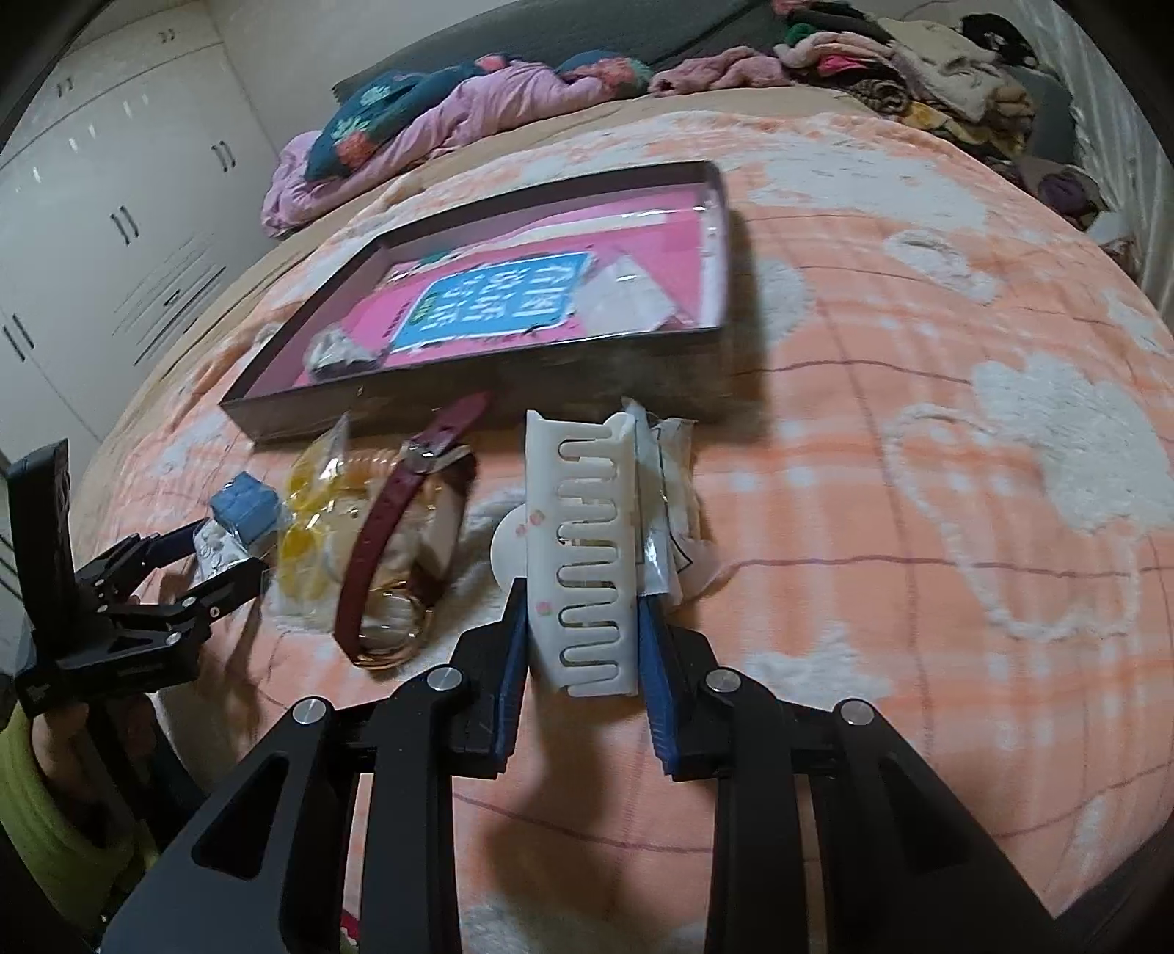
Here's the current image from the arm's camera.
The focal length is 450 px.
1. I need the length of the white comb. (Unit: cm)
About 7 cm
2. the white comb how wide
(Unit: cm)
About 3 cm
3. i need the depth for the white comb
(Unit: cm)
About 11 cm
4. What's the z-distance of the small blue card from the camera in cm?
About 24 cm
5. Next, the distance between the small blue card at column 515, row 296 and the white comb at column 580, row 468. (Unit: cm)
About 17 cm
